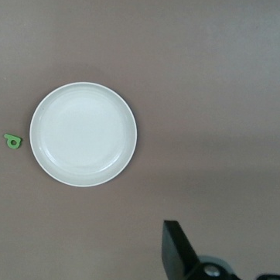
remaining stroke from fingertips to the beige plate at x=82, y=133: 41 centimetres
